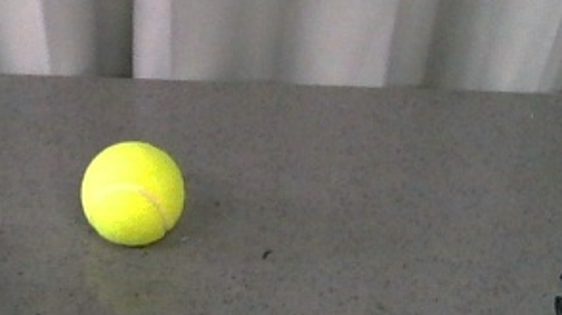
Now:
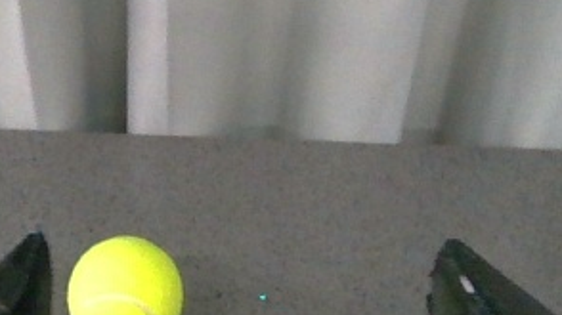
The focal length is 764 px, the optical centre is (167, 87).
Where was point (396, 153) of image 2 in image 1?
[381, 95]
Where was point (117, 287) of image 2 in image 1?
[128, 178]
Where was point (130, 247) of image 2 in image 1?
[140, 150]
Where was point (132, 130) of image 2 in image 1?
[138, 75]
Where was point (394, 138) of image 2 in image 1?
[379, 82]
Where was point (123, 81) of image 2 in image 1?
[129, 30]
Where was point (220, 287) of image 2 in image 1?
[218, 197]
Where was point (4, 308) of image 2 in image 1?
on the gripper
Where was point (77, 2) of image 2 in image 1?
out of view
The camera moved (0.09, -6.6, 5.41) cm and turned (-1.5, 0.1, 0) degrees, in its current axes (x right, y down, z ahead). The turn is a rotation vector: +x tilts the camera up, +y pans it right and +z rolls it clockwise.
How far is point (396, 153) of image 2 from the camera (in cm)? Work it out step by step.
Match in image 1: (381, 95)
Lens distortion: small
Corrected for the turn = (381, 95) rotated by (1.5, -0.1, 0) degrees = (380, 75)
Parallax in y = 75 - 153 = -78 px
Pixels from centre = 75 - 87 = -12 px
Depth = (focal length * move down - pixels from centre * move ahead) / parallax = (764 * (-6.6) - (-12) * 5.41) / (-78) = (-5042.4 - (-64.92)) / (-78) = -4977.48 / (-78) = 63.8 cm
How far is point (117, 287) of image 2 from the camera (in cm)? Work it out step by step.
Match in image 1: (128, 178)
Lens distortion: small
Corrected for the turn = (128, 178) rotated by (1.5, -0.1, 0) degrees = (127, 158)
Parallax in y = 158 - 287 = -129 px
Pixels from centre = 158 - 87 = 71 px
Depth = (focal length * move down - pixels from centre * move ahead) / parallax = (764 * (-6.6) - 71 * 5.41) / (-129) = (-5042.4 - 384.11) / (-129) = -5426.51 / (-129) = 42.1 cm
